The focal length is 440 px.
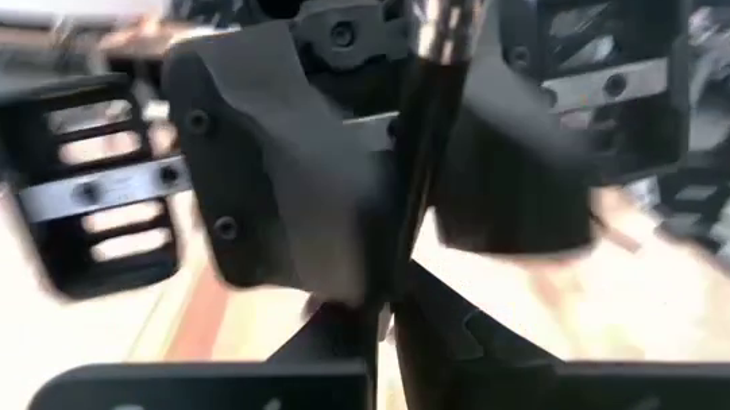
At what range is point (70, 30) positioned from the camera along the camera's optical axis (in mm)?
1569

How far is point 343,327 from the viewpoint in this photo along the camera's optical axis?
0.070 m

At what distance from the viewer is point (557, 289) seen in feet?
1.205

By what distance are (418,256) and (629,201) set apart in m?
0.315

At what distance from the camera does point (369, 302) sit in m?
0.079

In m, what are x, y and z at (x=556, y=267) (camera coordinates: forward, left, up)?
(0.394, -0.170, -0.056)

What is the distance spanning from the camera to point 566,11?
0.122 m

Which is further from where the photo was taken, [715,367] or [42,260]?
[42,260]

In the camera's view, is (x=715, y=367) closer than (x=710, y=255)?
Yes

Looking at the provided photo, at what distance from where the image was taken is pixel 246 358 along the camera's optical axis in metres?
0.270

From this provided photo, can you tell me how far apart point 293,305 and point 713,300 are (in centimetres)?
34.7

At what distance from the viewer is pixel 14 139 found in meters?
0.104

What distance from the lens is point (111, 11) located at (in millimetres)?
385

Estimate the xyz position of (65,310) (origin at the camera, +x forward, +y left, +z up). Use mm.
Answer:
(287, 204, -72)

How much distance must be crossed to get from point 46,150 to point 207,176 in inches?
1.95

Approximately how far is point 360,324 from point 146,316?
0.271 meters

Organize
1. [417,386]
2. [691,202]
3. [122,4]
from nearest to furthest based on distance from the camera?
[417,386] → [122,4] → [691,202]

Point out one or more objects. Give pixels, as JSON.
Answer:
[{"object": "makeup brush", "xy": [431, 159]}]
